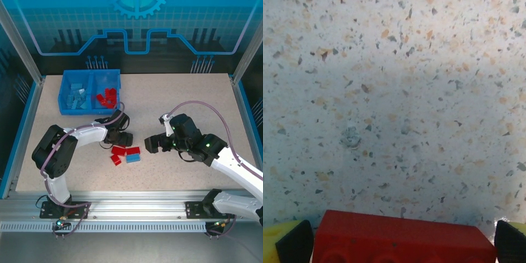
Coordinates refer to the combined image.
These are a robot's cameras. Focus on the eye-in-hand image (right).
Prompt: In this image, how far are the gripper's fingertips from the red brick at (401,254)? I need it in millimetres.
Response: 14mm

